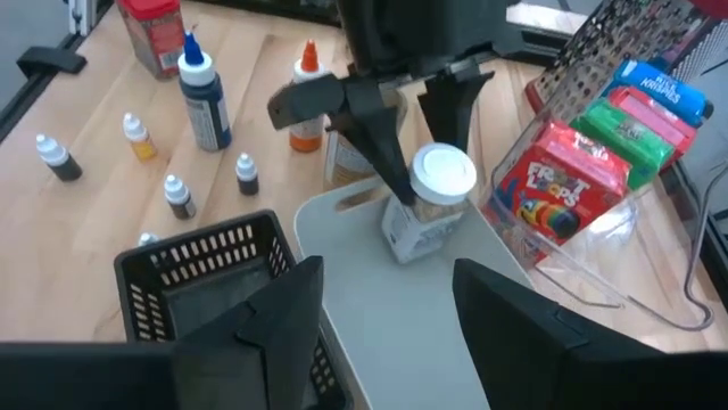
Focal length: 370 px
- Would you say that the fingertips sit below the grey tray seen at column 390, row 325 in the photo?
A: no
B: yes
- A
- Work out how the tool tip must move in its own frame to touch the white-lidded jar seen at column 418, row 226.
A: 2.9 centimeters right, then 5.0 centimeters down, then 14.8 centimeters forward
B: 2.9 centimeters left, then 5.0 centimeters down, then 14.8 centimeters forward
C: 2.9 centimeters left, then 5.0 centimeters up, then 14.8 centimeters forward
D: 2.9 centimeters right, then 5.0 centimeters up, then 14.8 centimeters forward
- A
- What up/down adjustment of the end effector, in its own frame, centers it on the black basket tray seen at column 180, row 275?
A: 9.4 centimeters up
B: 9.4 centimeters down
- B
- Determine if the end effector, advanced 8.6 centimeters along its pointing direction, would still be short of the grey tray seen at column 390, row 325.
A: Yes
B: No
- A
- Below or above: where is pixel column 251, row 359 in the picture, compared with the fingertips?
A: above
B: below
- B
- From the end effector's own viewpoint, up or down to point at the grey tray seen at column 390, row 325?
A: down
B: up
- A
